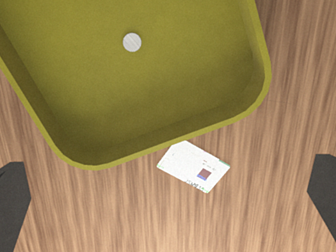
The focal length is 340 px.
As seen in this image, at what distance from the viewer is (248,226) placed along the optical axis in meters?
0.52

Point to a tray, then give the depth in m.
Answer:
(110,84), 0.401 m

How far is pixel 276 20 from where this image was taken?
1.263 feet

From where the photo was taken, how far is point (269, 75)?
1.199 feet

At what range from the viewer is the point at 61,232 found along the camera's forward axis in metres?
0.50

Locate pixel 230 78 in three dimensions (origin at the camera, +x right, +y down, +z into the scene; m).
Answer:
(0.074, -0.056, 0.408)

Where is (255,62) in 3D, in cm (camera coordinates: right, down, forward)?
(9.8, -7.2, 39.1)

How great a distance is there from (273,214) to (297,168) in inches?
3.21

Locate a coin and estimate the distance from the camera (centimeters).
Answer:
(132, 41), 37.9 centimeters

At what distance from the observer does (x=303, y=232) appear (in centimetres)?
52.6

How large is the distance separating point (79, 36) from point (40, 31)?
0.143 feet

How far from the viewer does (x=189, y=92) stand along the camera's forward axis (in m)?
0.41

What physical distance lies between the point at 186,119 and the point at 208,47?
9.1 centimetres

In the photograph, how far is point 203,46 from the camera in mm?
389

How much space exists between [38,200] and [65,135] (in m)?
0.12

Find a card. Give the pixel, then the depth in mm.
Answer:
[193, 165], 461 mm

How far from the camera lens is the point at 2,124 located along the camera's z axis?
1.374ft
